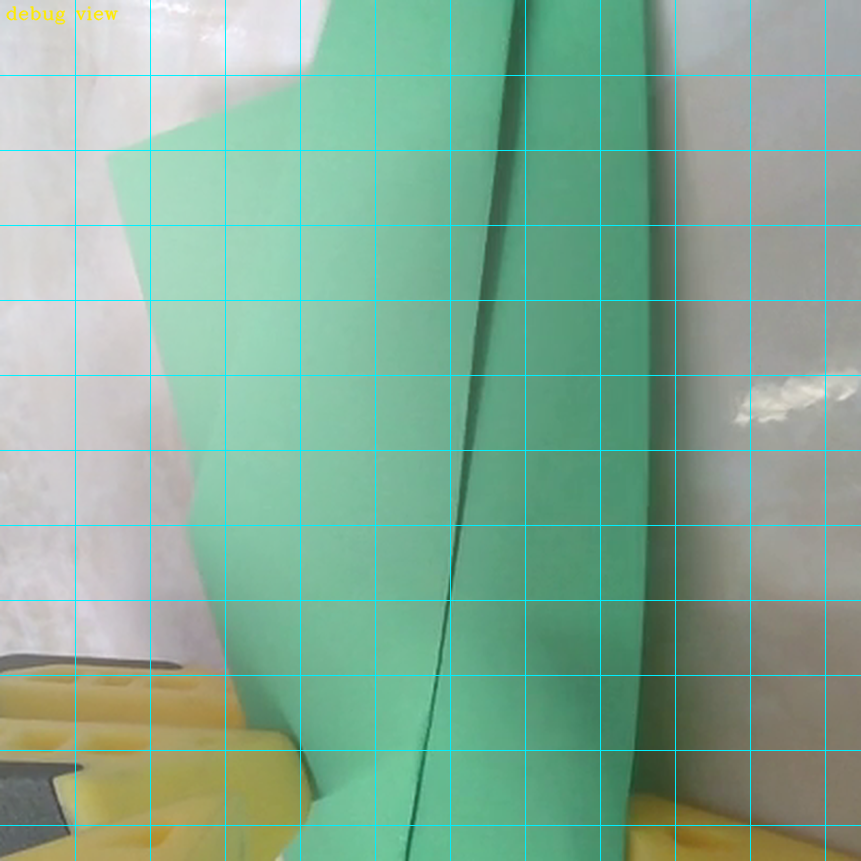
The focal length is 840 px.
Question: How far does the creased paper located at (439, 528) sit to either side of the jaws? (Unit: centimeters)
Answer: Close to 0.2 cm to the right.

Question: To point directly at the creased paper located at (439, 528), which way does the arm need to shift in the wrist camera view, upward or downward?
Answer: Up, in the image.

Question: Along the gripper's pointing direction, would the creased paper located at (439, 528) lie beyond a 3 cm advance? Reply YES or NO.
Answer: NO

